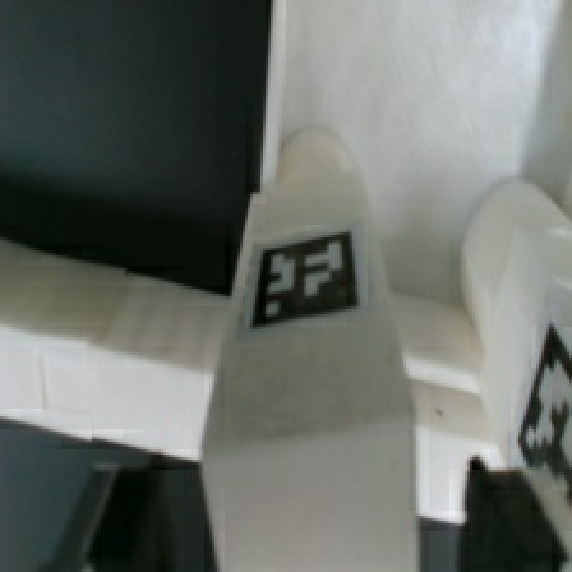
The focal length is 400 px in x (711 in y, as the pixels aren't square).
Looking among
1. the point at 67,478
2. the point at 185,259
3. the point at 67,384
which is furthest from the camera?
the point at 67,478

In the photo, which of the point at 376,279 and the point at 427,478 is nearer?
the point at 376,279

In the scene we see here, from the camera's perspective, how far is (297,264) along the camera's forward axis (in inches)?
3.36

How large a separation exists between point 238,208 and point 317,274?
0.065 m

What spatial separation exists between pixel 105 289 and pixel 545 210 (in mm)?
139

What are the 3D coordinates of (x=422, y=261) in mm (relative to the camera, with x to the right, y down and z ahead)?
(46, -4, 142)

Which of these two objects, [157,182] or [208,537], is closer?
[157,182]

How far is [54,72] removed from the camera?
13.1cm

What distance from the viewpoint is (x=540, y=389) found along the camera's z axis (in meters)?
0.096

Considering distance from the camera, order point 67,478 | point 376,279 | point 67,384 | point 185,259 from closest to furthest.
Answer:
point 376,279
point 67,384
point 185,259
point 67,478

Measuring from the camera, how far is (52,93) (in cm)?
13.3

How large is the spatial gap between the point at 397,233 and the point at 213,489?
97mm

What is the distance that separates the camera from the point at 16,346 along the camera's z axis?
121 mm

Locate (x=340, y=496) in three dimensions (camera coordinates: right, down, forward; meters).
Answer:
(0.007, 0.018, 0.058)

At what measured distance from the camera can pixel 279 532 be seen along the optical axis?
0.198ft

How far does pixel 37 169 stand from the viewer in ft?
0.459

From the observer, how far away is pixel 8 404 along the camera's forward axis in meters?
0.126

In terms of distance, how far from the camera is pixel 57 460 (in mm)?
171

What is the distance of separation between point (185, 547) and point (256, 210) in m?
0.116

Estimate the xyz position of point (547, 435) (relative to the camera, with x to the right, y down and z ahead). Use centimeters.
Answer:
(5.8, 2.0, 9.2)

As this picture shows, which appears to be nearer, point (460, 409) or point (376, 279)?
point (376, 279)

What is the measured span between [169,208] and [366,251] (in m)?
0.082

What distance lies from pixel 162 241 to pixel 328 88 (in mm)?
66
